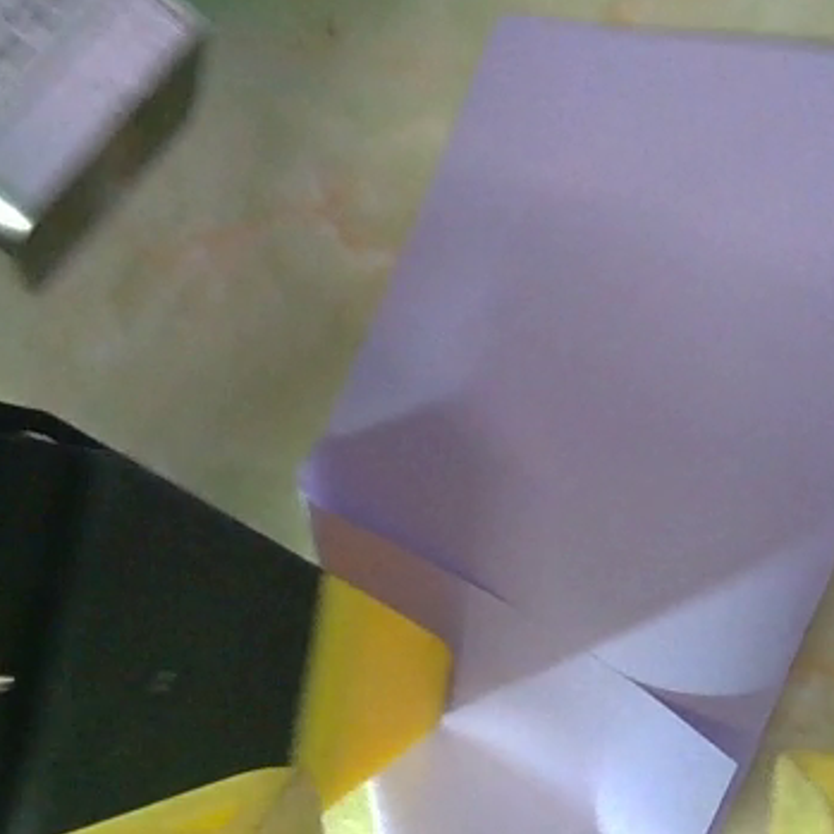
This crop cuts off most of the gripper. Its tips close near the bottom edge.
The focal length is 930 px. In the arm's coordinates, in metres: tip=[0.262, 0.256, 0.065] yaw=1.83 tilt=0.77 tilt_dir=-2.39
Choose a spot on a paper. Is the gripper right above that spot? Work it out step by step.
Paper: pixel (598, 455)
Spot straight below the gripper: (698, 749)
Offset right in the picture ≈ -0.013 m
Offset up in the picture ≈ 0.047 m
Picture right, in the arm's axes = (cos(yaw), sin(yaw)) = (cos(1.83), sin(1.83)) = (-0.256, 0.967)
Picture up, in the arm's axes = (-sin(yaw), cos(yaw)) = (-0.967, -0.256)
Move = offset right × picture right + offset up × picture up = -0.013 × (-0.256, 0.967) + 0.047 × (-0.967, -0.256) = (-0.042, -0.025) m
Target = tip + move = (0.262, 0.256) + (-0.042, -0.025) = (0.220, 0.231) m
Length of the move = √((-0.042)² + (-0.025)²) = 0.049 m
Lined up (within 0.02 m)? 0.049 ≥ 0.02, so no
